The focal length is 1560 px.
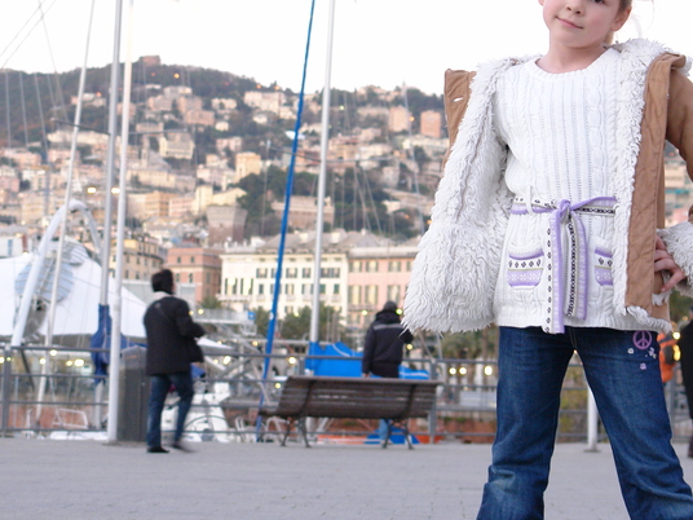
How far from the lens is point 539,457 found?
12.7 ft

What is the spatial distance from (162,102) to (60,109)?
120 feet

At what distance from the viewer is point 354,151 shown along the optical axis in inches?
1723

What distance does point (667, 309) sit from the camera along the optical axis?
147 inches

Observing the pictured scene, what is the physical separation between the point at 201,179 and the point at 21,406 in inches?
2343

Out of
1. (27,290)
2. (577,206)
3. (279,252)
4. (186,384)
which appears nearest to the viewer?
(577,206)

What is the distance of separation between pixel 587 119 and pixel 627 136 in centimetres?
12

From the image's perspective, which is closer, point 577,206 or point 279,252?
point 577,206

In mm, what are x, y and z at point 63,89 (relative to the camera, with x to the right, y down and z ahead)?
(-6367, -3828, 34784)

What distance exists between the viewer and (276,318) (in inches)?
913

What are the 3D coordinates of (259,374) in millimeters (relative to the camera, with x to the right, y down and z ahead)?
(-1182, 1545, 21129)

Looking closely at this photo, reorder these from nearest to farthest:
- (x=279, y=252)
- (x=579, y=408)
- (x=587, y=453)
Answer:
(x=587, y=453), (x=579, y=408), (x=279, y=252)

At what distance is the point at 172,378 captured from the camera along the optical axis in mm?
13972

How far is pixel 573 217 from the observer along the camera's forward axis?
3757 millimetres

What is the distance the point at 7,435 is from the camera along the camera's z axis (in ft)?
57.0

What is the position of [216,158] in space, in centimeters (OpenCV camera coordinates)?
(-611, -477, 7294)

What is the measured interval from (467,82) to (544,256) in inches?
22.1

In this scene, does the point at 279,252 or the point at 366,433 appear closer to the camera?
the point at 366,433

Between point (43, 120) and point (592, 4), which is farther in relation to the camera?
point (43, 120)

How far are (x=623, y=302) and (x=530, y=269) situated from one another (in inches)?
10.2

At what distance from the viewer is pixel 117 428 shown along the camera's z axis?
50.0ft

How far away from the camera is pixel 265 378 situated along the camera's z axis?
19190 millimetres

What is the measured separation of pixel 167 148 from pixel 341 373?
157 feet
